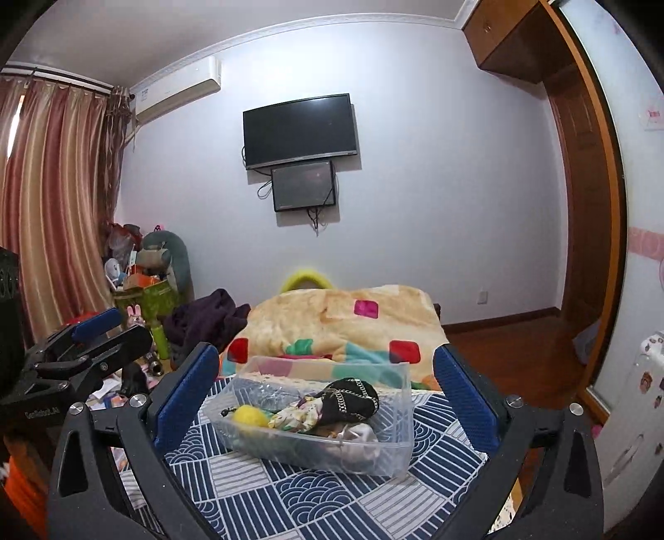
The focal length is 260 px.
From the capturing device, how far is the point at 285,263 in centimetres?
171.7

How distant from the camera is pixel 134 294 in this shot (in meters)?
1.361

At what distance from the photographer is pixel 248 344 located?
0.782 metres

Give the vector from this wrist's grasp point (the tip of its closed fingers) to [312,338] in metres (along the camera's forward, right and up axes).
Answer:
(0.627, -0.036, -0.149)

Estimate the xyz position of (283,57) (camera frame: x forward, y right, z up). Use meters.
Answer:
(1.354, -0.299, 1.595)

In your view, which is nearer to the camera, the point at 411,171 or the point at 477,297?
the point at 411,171

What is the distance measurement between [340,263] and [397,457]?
4.894 feet

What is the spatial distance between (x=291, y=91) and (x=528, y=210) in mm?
1917

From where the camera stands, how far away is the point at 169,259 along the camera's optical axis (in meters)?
1.609

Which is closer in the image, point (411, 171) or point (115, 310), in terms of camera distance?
point (115, 310)

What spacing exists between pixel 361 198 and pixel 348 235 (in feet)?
0.815

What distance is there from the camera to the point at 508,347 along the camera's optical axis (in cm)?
138.8

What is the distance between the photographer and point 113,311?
0.602 ft

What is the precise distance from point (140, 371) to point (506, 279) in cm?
222.6

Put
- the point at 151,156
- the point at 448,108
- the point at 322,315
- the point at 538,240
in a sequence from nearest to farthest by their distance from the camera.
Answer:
the point at 322,315, the point at 448,108, the point at 538,240, the point at 151,156

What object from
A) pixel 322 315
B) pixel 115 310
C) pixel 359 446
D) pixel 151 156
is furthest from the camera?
pixel 151 156

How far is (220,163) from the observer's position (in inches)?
62.53

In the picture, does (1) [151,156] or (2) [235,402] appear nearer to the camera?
(2) [235,402]

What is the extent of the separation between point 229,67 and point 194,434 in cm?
222.5

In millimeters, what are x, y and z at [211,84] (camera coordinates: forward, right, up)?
(1378, -836, 1427)

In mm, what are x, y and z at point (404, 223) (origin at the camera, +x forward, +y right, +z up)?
(1572, 515, 340)

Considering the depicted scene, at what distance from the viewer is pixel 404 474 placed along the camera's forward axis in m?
0.217

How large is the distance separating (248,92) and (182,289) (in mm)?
1517

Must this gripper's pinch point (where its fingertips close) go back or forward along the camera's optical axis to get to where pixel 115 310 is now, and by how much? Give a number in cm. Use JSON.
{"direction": "forward", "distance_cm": 5.6}

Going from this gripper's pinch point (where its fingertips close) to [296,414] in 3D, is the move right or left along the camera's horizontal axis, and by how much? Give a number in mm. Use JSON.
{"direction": "left", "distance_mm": 31}

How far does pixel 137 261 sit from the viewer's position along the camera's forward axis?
155.7 centimetres

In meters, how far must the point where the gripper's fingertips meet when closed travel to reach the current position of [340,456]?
0.191
